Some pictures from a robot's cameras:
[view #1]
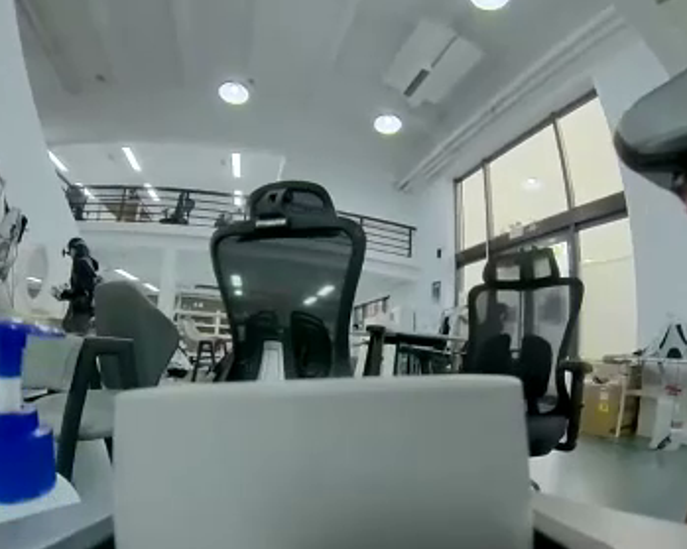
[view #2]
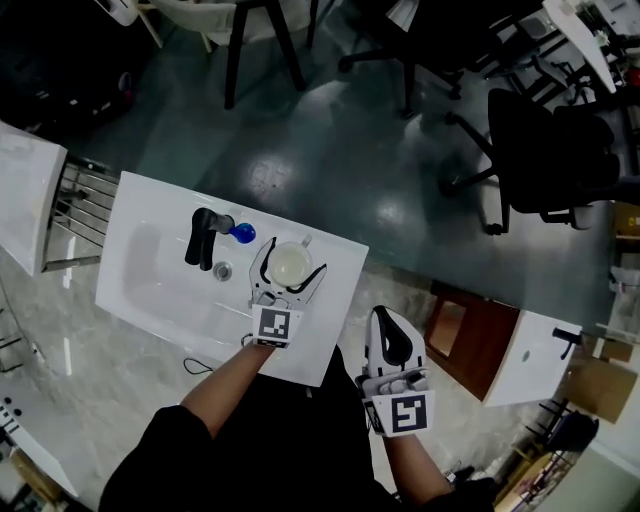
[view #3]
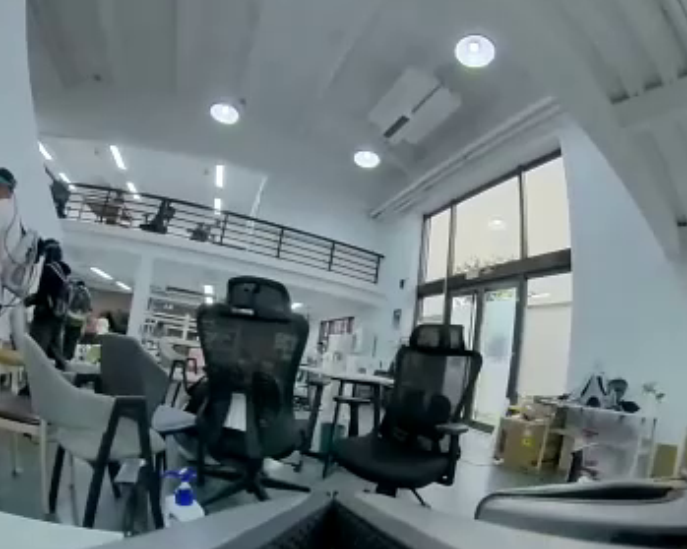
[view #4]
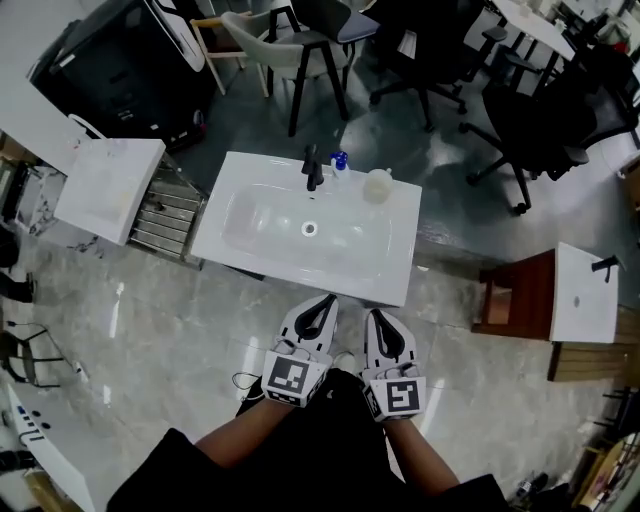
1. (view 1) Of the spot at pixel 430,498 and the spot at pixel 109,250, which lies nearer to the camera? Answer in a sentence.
Pretty sure it's the spot at pixel 430,498.
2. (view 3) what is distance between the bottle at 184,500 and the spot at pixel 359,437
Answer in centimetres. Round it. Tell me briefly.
124 centimeters or so.
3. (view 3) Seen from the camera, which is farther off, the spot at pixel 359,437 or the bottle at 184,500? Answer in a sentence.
I'd go with the spot at pixel 359,437.
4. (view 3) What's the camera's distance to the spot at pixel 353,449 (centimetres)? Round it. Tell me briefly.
119 centimeters, roughly.
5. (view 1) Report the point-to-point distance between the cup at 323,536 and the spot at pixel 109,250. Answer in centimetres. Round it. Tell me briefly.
Approximately 673 centimeters.
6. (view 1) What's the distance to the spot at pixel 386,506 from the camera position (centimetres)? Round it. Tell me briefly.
5 centimeters, roughly.
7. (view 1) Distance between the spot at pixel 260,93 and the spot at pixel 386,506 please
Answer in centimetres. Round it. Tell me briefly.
About 671 centimeters apart.
